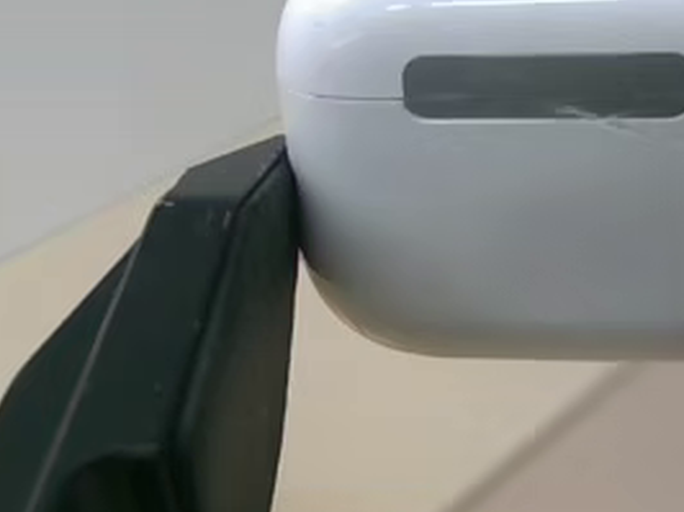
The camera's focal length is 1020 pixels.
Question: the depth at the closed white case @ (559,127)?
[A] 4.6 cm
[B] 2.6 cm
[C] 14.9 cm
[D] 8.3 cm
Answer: [D] 8.3 cm

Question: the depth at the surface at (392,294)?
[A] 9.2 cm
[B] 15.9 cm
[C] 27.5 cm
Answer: [A] 9.2 cm

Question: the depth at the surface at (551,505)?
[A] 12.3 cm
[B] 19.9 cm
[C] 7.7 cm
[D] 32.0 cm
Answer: [D] 32.0 cm

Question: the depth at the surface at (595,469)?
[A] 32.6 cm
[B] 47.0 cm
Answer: [A] 32.6 cm

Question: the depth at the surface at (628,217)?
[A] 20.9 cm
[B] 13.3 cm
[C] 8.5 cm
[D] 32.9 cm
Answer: [C] 8.5 cm

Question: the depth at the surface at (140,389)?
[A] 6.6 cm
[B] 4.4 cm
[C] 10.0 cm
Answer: [A] 6.6 cm

